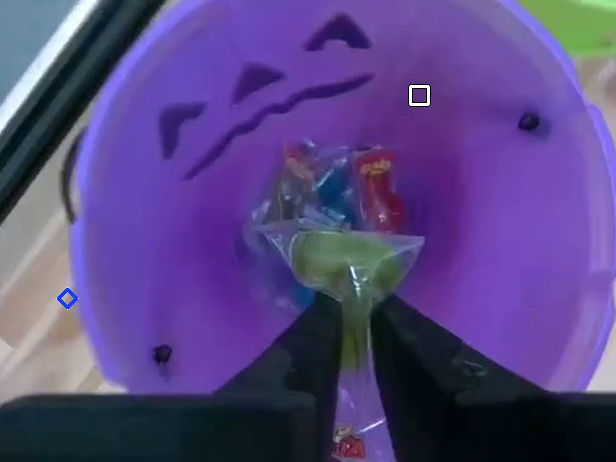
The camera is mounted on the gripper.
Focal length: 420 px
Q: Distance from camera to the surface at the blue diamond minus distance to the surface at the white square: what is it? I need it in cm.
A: I'd say 6.7 cm.
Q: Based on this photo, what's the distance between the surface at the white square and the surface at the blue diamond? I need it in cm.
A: 23.7 cm or so.
